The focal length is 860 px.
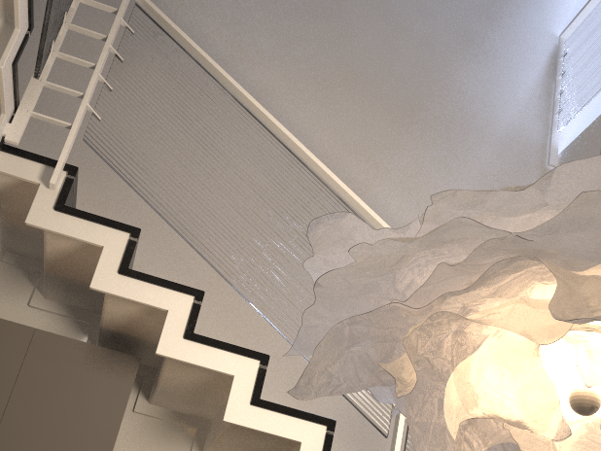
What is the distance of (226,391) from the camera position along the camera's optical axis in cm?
345

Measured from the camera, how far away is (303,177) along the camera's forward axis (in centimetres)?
347

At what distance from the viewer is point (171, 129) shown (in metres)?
3.41

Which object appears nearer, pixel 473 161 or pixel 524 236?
pixel 524 236

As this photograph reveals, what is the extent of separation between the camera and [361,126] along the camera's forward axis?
191 inches

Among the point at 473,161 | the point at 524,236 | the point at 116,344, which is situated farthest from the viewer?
the point at 473,161

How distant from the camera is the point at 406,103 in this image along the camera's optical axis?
500 centimetres

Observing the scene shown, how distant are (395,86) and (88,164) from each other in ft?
6.00

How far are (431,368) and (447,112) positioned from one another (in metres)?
3.58

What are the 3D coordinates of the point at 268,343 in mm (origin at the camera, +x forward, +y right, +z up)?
(4146, -153, -572)

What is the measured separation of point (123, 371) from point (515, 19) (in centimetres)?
347

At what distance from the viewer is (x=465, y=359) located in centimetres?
167

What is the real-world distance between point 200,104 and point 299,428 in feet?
4.42

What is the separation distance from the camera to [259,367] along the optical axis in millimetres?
3127

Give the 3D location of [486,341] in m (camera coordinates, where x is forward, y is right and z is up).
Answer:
(1.53, 0.33, -0.21)

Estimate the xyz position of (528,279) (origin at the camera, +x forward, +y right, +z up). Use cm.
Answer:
(148, 39, -9)

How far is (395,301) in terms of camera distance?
1561 millimetres

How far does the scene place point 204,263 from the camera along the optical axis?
4240 millimetres

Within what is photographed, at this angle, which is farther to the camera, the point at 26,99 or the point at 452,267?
the point at 26,99

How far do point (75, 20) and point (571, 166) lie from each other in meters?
3.93

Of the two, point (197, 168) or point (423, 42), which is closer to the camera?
point (197, 168)

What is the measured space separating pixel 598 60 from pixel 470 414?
3830mm

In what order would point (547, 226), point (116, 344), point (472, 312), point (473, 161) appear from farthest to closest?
point (473, 161), point (116, 344), point (472, 312), point (547, 226)
